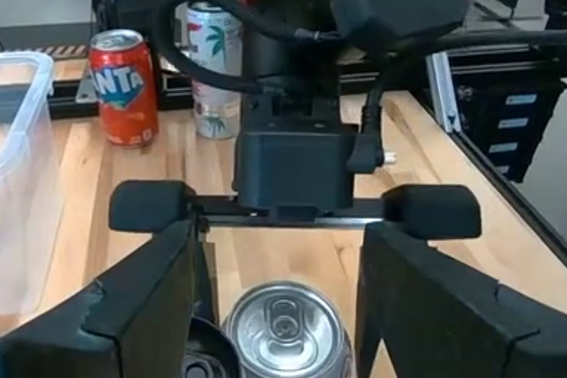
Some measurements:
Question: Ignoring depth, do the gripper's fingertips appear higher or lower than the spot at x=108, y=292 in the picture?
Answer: higher

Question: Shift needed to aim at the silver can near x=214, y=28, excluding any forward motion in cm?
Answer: left: 3.5 centimetres and up: 1.2 centimetres

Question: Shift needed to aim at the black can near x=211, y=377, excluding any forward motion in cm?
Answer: left: 1.9 centimetres and down: 7.6 centimetres

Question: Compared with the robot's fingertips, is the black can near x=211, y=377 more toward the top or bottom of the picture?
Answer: bottom

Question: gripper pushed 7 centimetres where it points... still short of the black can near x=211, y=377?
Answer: no

